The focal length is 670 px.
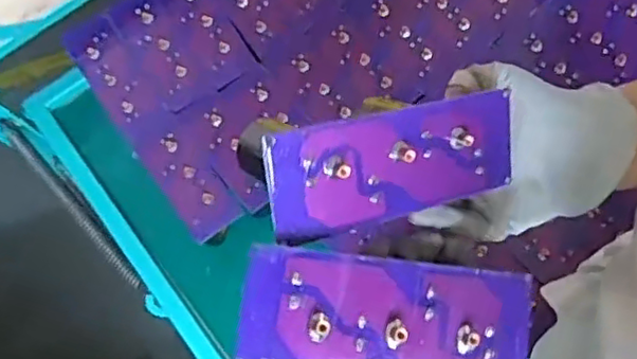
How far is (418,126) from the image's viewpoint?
1.070 ft

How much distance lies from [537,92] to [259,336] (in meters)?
0.210

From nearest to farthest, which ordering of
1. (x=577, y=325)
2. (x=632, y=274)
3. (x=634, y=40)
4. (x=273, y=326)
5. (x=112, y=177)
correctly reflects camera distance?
(x=273, y=326) → (x=632, y=274) → (x=577, y=325) → (x=634, y=40) → (x=112, y=177)

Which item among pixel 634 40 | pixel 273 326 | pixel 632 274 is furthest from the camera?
pixel 634 40

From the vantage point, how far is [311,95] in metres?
0.720

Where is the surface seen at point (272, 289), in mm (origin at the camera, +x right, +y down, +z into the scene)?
(-19, 48, 294)

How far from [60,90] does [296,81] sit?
11.03 inches

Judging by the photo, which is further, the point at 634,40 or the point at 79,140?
the point at 79,140

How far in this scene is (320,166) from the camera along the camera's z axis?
0.309 metres

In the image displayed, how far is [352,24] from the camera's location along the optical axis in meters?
0.743

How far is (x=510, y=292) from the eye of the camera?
319 mm

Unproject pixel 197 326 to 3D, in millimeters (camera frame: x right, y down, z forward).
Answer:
(-121, 149, 699)

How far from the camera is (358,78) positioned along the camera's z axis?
0.719 m

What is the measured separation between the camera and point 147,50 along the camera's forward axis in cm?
75.2

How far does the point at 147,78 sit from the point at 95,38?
0.242ft

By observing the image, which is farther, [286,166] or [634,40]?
[634,40]

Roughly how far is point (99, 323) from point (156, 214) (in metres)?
0.838

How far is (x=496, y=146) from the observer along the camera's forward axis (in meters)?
0.349

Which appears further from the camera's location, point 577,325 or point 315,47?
point 315,47

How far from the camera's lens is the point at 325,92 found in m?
0.720

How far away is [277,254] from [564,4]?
1.825 ft

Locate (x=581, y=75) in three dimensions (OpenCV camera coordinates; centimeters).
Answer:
(27.7, -10.9, 68.5)

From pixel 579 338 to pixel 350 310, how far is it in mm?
239
